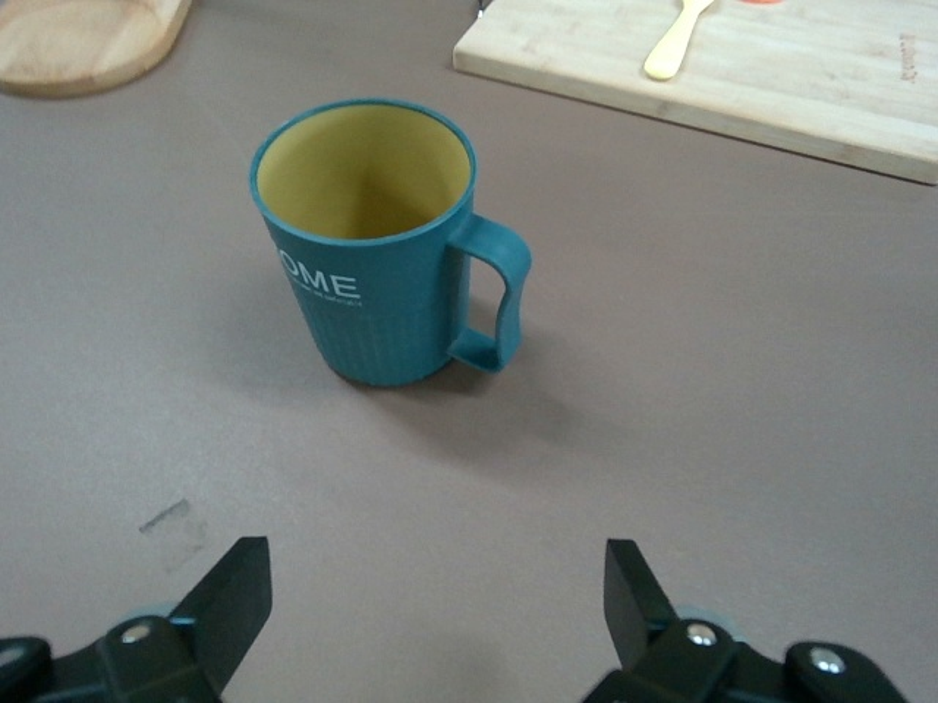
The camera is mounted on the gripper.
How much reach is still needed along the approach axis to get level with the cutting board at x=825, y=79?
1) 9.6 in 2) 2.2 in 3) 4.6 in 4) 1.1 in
1) 9.6 in
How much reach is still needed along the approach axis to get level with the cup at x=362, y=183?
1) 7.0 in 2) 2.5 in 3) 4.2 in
3) 4.2 in
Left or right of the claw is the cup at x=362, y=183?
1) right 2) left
2) left
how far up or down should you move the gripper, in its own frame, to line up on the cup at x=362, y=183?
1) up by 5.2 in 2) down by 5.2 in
1) up by 5.2 in
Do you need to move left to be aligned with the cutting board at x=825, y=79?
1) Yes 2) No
2) No
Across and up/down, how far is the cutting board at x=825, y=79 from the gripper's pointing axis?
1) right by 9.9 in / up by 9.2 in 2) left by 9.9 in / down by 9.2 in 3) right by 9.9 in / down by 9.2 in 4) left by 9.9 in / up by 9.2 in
1) right by 9.9 in / up by 9.2 in
